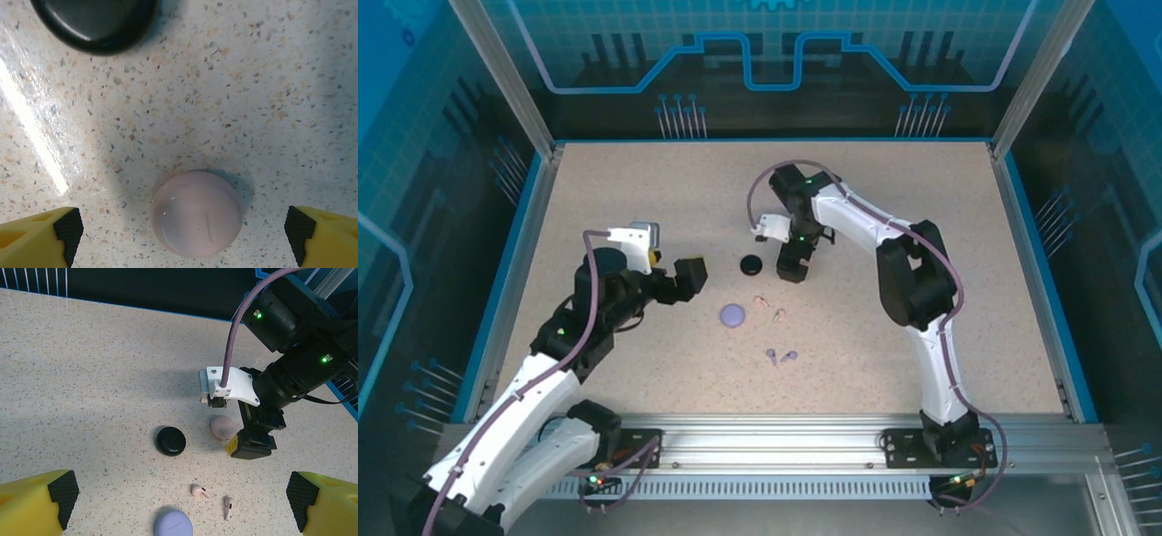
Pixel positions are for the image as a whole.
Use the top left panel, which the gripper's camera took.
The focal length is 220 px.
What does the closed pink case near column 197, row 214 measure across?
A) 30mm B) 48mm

B

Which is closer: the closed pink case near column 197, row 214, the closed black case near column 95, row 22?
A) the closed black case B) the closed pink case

A

